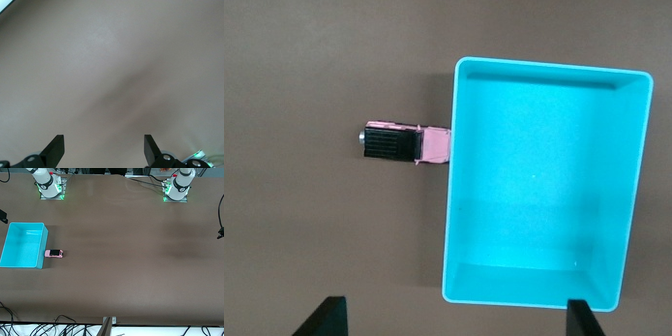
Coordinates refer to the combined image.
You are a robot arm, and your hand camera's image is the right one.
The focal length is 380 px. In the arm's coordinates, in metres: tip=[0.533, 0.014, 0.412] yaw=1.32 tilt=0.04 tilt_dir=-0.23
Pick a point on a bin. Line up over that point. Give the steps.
Bin: pixel (450, 228)
Where the gripper would land: (474, 168)
Offset right in the image ≈ -0.031 m
Offset up in the image ≈ -0.069 m
Image right, in the arm's axes = (cos(yaw), sin(yaw)) = (cos(1.32), sin(1.32)) = (0.248, 0.969)
Image up, in the arm's axes = (-sin(yaw), cos(yaw)) = (-0.969, 0.248)
Move = offset right × image right + offset up × image up = -0.031 × (0.248, 0.969) + (-0.069) × (-0.969, 0.248) = (0.059, -0.047) m
New position = tip + move = (0.533, 0.014) + (0.059, -0.047) = (0.592, -0.033) m
Distance to move = √(0.059² + (-0.047)²) = 0.075 m
Lined up before the move (within 0.02 m)? 0.075 ≥ 0.02, so no
